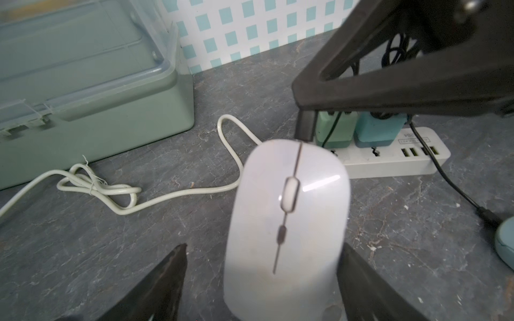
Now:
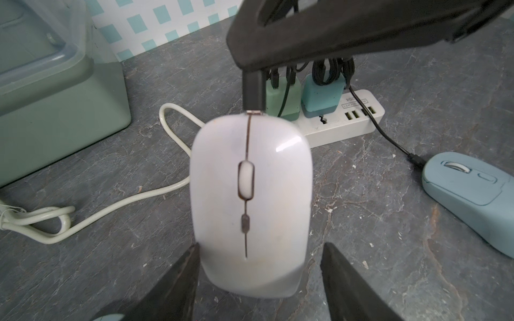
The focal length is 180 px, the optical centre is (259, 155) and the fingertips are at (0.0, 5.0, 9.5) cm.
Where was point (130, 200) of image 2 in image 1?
[183, 192]
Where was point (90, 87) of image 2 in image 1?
[172, 94]
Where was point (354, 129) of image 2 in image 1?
[411, 167]
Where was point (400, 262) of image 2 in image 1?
out of view
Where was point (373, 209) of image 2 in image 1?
[425, 259]
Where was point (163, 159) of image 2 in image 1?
[214, 162]
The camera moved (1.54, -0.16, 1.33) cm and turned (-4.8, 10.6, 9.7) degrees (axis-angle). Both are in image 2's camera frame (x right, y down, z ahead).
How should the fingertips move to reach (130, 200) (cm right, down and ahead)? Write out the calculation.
Match in image 1: (183, 192)
Lens distortion: small
Without the rotation = (183, 192) rotated by (4.8, -10.6, -9.7) degrees = (149, 196)
Disparity in x = 149 - 130 = 19 px
Pixels from centre = 149 - 259 = -110 px
Depth = (focal length · move right - pixels from centre · move ahead) / disparity = (180 · 1.54 - (-110) · 1.33) / 19 = (277.2 - (-146.3)) / 19 = 423.5 / 19 = 22.3 cm
Right of the camera ≈ -16.1 cm
Down from the camera ≈ 5.2 cm
From the fingertips = (right, down, depth) - fingertips = (-16.1, 5.2, 22.3) - (0.0, 5.0, 9.5) = (-16.1, 0.2, 12.8) cm
Would the fingertips close on that exact spot? no
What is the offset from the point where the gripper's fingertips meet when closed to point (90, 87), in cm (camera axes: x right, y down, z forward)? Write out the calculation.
Match in image 1: (172, 94)
Lens distortion: small, but non-square pixels can throw off triangulation
Estimated depth ≈ 21.4 cm
Right of the camera ≈ -20.2 cm
Down from the camera ≈ -7.6 cm
From the fingertips = (right, down, depth) - fingertips = (-20.2, -7.6, 21.4) - (0.0, 5.0, 9.5) = (-20.2, -12.6, 11.9) cm
Would the fingertips close on that exact spot? no
